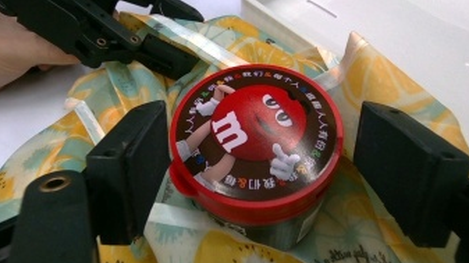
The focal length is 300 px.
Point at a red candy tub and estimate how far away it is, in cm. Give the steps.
Pixel: (258, 127)
Opposite edges: (176, 114), (331, 180)
Apparent span = √((331 - 176)² + (180 - 114)²) = 168 px
Real span ≈ 6.1 cm
Distance from the camera = focal length × real span / apparent span = 300 × 6.1 / 168 = 10.9 cm
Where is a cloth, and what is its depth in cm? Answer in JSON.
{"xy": [354, 246], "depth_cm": 14.6}
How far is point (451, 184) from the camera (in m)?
0.067
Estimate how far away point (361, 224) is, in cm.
14.9
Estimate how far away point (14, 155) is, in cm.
18.7
